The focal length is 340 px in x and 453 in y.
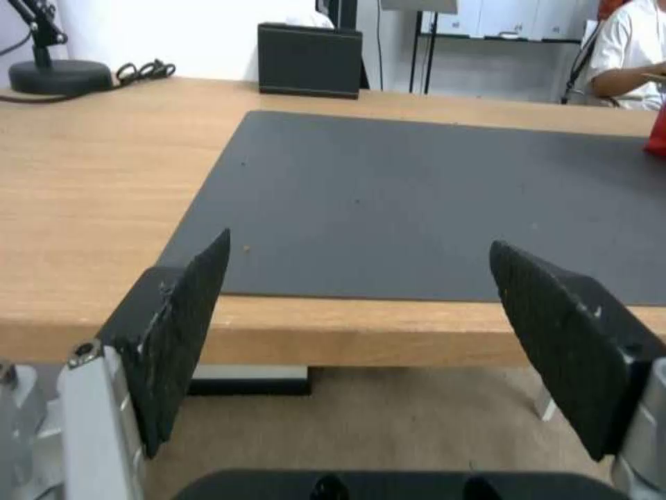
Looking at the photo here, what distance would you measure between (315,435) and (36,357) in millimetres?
930

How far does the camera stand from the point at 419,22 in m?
2.544

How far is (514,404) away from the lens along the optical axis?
117.4cm

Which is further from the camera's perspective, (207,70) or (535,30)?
(535,30)

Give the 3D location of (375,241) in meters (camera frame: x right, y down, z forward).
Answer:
(0.036, -0.007, 0.280)

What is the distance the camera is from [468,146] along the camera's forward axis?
0.489 metres

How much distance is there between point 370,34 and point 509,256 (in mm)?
2977

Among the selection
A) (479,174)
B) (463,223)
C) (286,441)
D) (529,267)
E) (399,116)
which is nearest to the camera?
(529,267)

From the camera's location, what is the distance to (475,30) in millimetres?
2621

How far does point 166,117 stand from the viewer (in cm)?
50.7

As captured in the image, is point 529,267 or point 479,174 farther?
point 479,174

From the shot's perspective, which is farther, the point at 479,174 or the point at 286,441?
the point at 286,441

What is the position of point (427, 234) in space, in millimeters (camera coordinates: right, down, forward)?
(84, -12, 295)

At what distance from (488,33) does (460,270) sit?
2940 millimetres

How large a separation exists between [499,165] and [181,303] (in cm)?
44.0

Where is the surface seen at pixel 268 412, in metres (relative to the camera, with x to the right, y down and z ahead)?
(-0.206, 0.392, 1.096)

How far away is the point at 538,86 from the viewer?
9.833ft

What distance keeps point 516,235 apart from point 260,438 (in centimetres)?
93.5

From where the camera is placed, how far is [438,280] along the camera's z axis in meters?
0.249

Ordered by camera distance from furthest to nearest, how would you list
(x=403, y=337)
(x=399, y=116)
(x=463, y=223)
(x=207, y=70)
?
(x=207, y=70) → (x=399, y=116) → (x=463, y=223) → (x=403, y=337)

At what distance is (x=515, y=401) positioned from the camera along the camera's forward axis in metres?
1.184

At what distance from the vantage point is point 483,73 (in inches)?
115.15

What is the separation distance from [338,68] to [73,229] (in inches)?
20.47
